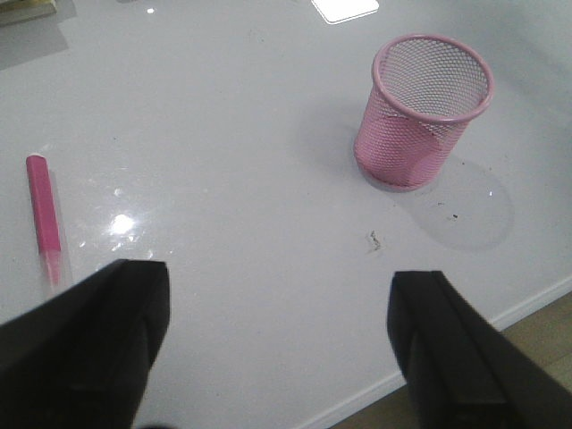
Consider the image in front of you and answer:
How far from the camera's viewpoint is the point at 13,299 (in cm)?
32.6

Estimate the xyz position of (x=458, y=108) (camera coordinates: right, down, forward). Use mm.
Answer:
(136, -69, 351)

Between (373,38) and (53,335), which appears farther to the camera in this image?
(373,38)

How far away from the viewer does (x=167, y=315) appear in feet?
0.37

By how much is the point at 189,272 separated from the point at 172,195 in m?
0.07

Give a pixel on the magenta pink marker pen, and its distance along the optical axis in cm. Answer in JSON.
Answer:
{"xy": [44, 215], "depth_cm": 35.0}

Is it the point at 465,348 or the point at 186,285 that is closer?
the point at 465,348

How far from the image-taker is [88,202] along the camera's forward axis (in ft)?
1.21

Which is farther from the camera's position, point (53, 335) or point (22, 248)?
point (22, 248)

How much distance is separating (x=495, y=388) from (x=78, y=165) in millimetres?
387

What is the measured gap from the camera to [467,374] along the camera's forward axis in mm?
75

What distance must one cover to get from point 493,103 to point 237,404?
0.36 meters

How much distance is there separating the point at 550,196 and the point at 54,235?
417 mm

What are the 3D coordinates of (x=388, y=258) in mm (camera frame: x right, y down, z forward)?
(82, 52, 353)

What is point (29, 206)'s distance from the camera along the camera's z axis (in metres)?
0.36

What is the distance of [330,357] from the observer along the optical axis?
314 millimetres

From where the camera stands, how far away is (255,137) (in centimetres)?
40.9

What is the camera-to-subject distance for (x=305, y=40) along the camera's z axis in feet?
1.57
